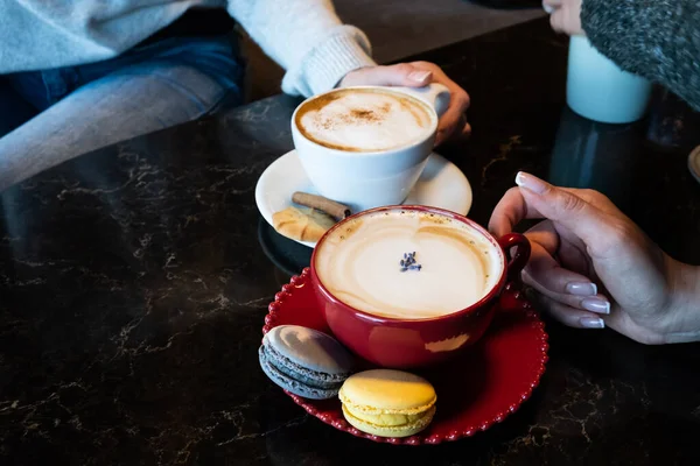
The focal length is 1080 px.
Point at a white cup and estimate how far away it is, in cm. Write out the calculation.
Pixel: (370, 166)
Edges: (314, 186), (448, 104)
Apparent size = √((448 - 314)² + (186 - 104)²) = 157 px
Actual size ≈ 10.6 cm
Distance from the camera = focal length · actual size / apparent size = 1080 · 10.6 / 157 = 72.9 cm
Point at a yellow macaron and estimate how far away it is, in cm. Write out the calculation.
Pixel: (387, 402)
Edges: (338, 396), (434, 407)
Apparent size = √((434 - 338)² + (407 - 396)²) = 97 px
Actual size ≈ 5.0 cm
Distance from the camera = focal length · actual size / apparent size = 1080 · 5.0 / 97 = 55.7 cm
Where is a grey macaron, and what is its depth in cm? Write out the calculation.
Pixel: (305, 361)
Edges: (263, 345), (347, 378)
Apparent size = √((347 - 263)² + (378 - 345)²) = 90 px
Actual size ≈ 4.9 cm
Distance from the camera = focal length · actual size / apparent size = 1080 · 4.9 / 90 = 58.8 cm
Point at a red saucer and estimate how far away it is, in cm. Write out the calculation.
Pixel: (454, 381)
Edges: (263, 332), (538, 381)
Apparent size = √((538 - 263)² + (381 - 332)²) = 279 px
Actual size ≈ 15.8 cm
Distance from the camera = focal length · actual size / apparent size = 1080 · 15.8 / 279 = 61.2 cm
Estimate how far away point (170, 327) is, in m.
0.666
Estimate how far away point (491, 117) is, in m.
0.898
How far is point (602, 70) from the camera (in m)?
0.838
